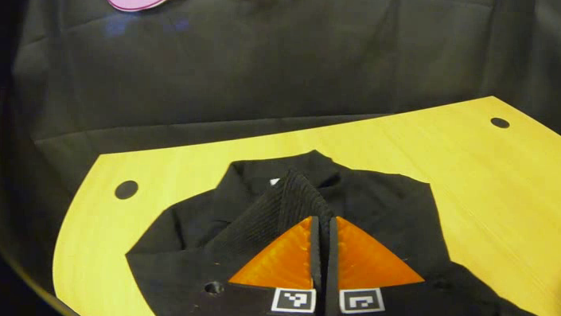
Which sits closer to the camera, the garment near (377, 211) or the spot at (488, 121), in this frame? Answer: the garment near (377, 211)
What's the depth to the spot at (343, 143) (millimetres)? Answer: 479 millimeters
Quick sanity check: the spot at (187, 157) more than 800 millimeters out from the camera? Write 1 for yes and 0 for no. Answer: 0
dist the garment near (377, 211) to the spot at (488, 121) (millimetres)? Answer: 429 millimeters
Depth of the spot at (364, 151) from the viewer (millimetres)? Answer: 448 millimeters
